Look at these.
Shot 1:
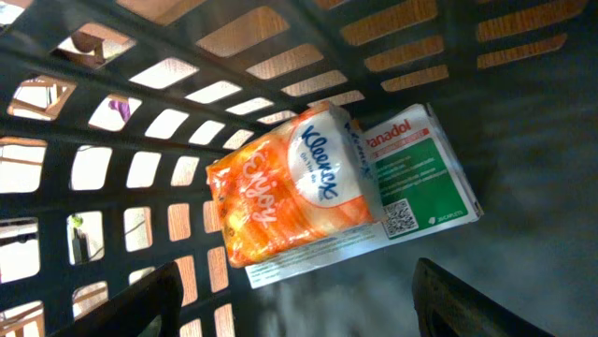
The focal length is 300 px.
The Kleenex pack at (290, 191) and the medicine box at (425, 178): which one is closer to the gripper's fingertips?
the Kleenex pack
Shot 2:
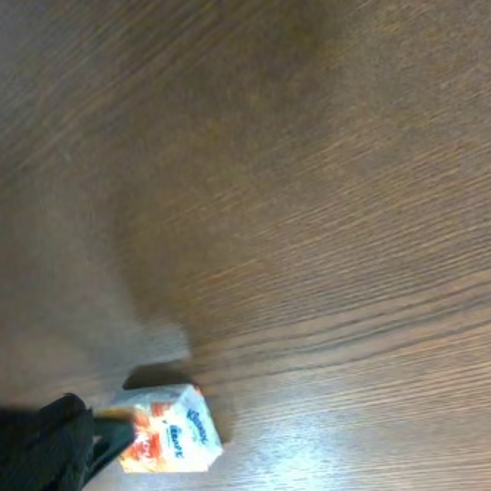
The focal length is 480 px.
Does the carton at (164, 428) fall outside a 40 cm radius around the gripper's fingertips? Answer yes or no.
no
